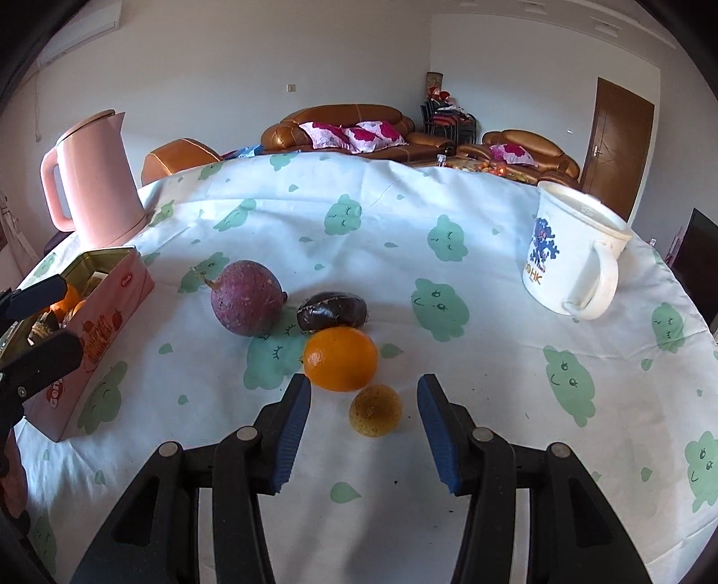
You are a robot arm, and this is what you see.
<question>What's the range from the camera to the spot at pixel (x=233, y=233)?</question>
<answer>about 11.7in</answer>
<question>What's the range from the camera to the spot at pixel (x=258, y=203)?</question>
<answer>about 12.9in</answer>
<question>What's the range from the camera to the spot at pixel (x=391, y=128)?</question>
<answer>about 101.8in</answer>
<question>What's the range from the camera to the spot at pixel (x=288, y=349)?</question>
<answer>about 6.8in</answer>
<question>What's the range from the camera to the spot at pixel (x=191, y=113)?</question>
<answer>about 62.3in</answer>
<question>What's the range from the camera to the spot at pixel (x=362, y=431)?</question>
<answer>about 5.0in</answer>
